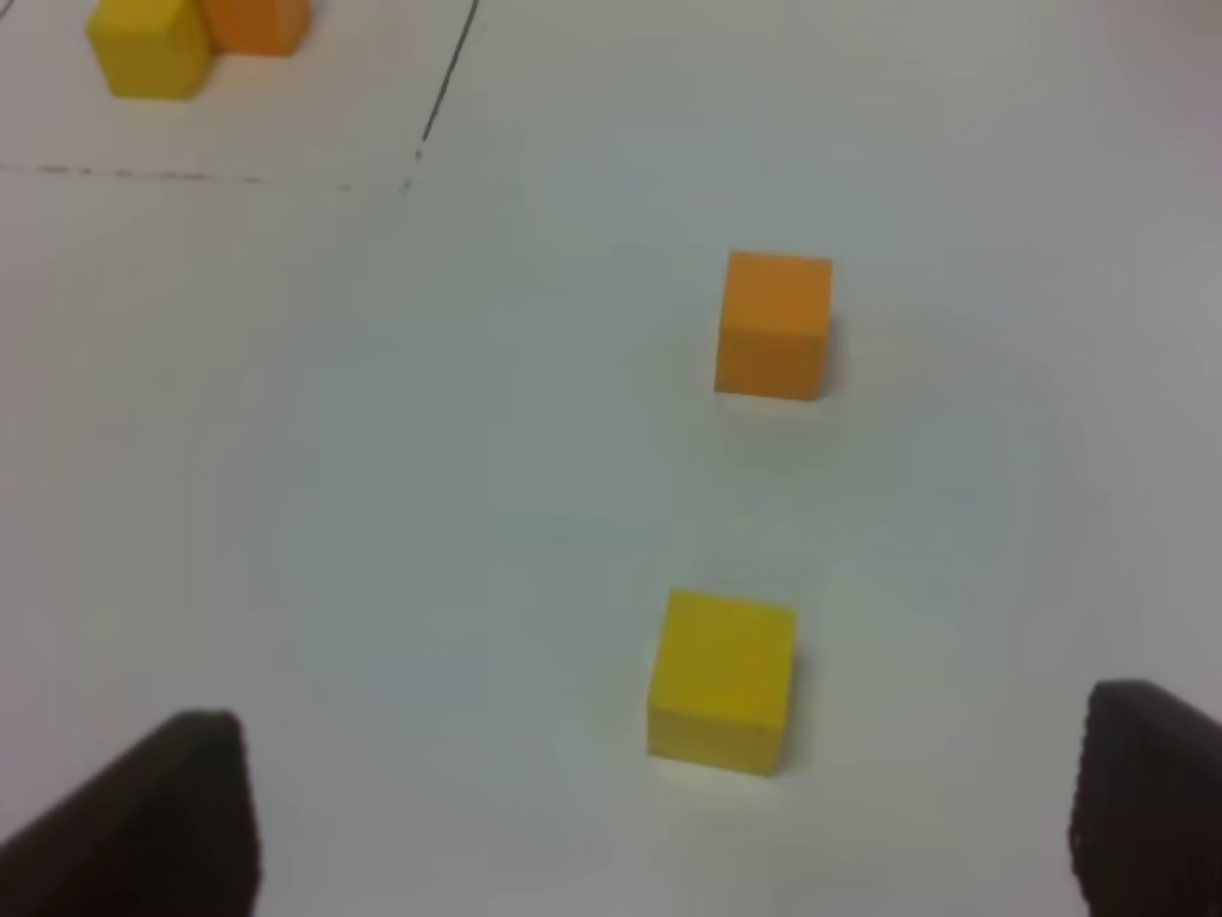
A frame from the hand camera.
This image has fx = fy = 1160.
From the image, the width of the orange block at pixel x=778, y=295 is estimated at four centimetres.
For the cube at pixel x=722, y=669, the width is four centimetres.
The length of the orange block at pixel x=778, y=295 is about six centimetres.
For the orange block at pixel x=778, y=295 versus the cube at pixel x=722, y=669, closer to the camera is the cube.
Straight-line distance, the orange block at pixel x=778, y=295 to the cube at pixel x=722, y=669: sixteen centimetres.
